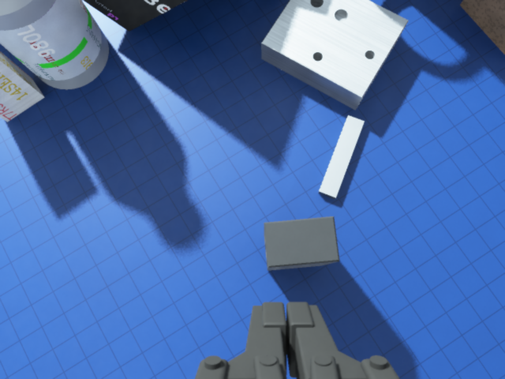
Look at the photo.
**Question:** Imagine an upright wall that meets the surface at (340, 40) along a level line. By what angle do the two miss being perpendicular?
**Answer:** 0 degrees

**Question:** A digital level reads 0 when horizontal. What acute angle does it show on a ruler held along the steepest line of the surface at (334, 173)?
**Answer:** 0 degrees

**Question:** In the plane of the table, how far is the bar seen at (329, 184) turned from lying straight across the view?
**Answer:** 68 degrees

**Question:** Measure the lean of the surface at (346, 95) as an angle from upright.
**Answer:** 0 degrees

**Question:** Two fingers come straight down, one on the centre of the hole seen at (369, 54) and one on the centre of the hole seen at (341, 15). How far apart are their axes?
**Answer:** 3.7 centimetres

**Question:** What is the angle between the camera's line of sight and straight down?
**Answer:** 12 degrees

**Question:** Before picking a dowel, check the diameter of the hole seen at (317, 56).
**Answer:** 0.7 centimetres

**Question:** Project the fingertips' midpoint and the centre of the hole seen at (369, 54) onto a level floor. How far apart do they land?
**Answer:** 18.4 centimetres

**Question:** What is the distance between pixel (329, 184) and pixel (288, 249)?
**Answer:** 9.2 centimetres

